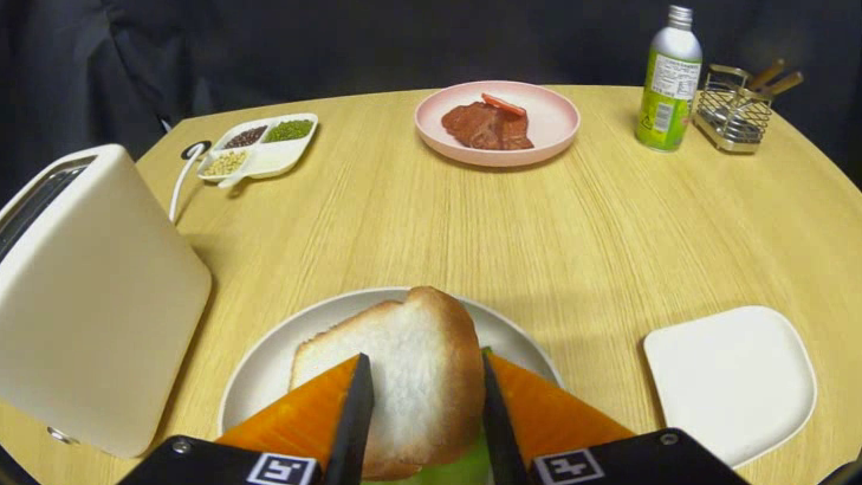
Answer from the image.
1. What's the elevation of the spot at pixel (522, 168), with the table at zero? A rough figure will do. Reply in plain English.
Its height is 0 cm.
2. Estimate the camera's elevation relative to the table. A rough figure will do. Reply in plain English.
It's 24 cm up.
